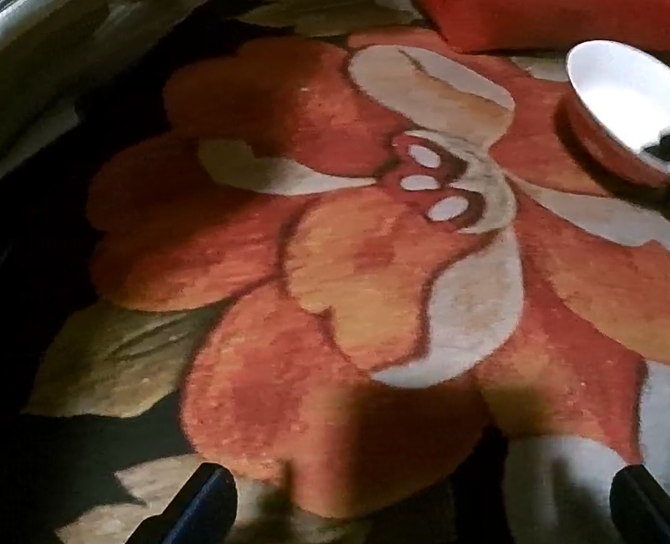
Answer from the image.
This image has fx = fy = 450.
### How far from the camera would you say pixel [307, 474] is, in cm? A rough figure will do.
Somewhere near 16 cm.

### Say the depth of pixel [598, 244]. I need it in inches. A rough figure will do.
Estimated at 8 in.

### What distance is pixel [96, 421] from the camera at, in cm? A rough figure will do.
The depth is 17 cm.

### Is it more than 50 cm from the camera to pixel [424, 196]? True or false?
false

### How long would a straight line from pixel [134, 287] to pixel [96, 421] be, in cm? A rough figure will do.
About 6 cm, straight-line.

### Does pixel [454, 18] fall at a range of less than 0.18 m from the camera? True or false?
false

